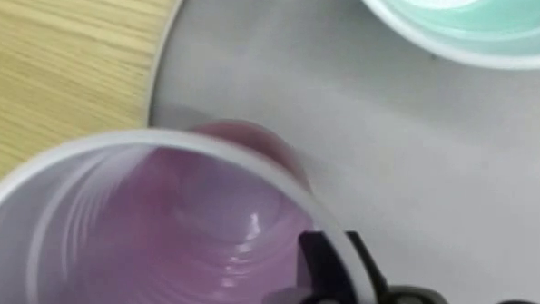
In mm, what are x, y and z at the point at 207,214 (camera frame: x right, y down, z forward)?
(-24, 24, 256)

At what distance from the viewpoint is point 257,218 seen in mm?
257

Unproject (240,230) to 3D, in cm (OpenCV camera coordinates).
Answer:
(-1.2, 3.1, 25.8)

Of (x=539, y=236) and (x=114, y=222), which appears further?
(x=539, y=236)

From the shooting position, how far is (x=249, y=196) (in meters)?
0.256

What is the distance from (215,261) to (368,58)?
0.105m

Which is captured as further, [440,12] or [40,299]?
[440,12]

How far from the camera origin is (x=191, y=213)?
0.836 ft

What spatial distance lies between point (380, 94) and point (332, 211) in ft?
0.174

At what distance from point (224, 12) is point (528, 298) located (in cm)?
17.6

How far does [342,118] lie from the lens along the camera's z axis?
0.938 ft

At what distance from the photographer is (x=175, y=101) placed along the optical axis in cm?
28.7

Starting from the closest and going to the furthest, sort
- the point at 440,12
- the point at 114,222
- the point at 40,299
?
the point at 40,299 → the point at 114,222 → the point at 440,12

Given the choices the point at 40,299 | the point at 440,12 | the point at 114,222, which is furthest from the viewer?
the point at 440,12

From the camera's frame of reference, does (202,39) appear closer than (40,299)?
No

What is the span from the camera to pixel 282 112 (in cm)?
28.6

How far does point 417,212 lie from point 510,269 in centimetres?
4.6

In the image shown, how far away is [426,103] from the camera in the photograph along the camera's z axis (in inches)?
11.17

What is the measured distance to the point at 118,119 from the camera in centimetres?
29.4

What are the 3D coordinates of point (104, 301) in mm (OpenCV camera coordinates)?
(-53, 48, 206)

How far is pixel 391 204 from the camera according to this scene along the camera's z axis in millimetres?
290

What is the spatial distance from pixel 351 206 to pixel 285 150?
39mm

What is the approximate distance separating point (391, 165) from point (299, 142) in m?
0.040
